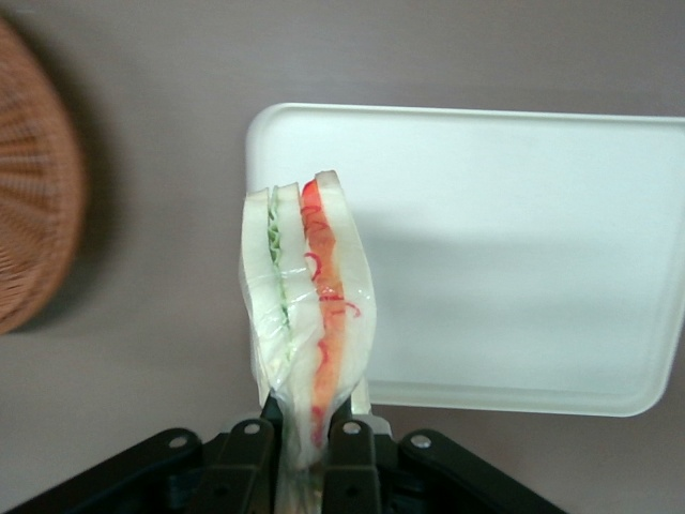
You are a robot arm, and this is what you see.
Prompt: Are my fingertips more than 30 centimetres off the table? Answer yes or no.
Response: No.

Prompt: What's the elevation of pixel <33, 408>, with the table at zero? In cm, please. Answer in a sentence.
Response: It's 0.0 centimetres up.

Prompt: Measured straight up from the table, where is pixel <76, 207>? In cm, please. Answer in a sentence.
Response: It's 5.6 centimetres up.

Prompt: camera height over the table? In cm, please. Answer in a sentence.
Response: The camera is at 35.9 centimetres.

